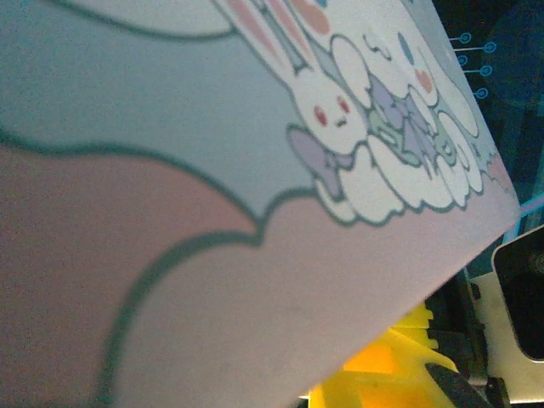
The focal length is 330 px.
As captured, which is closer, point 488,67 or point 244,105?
point 244,105

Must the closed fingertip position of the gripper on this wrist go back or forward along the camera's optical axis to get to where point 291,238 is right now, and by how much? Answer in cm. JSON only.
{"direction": "back", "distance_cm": 4.5}

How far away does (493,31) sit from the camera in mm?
540

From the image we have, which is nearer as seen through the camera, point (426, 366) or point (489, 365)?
point (426, 366)

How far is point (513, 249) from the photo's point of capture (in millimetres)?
120

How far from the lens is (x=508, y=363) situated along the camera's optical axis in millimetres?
133

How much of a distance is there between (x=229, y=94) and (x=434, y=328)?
13.0 cm

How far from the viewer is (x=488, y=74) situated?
55.0 centimetres

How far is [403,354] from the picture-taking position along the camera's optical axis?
0.211ft

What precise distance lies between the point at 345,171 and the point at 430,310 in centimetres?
10.5

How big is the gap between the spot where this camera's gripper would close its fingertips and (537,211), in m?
0.62

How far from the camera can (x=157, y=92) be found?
0.04 meters

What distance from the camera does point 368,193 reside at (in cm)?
6.5

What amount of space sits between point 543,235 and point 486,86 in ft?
1.82

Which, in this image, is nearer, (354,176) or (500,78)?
(354,176)

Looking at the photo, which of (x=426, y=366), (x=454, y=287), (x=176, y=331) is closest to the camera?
(x=176, y=331)

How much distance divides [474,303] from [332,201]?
0.13 meters

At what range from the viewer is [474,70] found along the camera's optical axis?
56.1cm

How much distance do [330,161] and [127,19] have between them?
38 mm

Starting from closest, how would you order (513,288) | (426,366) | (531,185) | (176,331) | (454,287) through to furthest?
(176,331), (426,366), (513,288), (454,287), (531,185)

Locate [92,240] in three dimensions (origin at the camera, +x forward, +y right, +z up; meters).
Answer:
(0.033, -0.018, -0.004)

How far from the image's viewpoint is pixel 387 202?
6.8 cm

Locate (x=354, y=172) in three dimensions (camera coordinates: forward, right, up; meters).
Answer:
(0.064, 0.016, 0.006)

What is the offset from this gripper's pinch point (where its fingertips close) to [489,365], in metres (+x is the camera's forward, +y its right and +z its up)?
(0.045, 0.091, -0.034)

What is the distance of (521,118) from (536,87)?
0.05 metres

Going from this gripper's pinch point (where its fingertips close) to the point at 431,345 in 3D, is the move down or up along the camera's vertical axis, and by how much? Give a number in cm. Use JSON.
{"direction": "down", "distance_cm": 2.2}

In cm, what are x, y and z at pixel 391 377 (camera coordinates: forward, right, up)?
(5.8, 2.1, -3.1)
